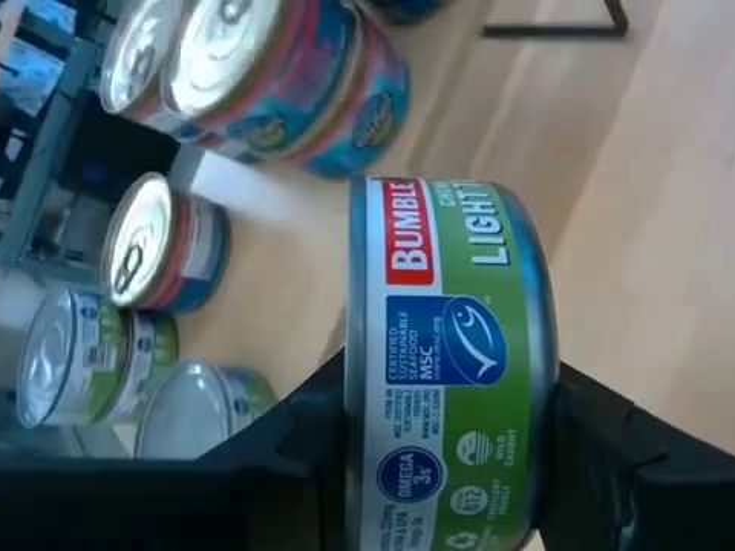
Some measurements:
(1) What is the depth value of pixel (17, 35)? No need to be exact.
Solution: Roughly 245 centimeters.
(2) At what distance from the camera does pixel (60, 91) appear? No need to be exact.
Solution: Roughly 239 centimeters.
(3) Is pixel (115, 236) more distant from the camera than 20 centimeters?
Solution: Yes.
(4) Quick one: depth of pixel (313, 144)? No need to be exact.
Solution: Roughly 22 centimeters.
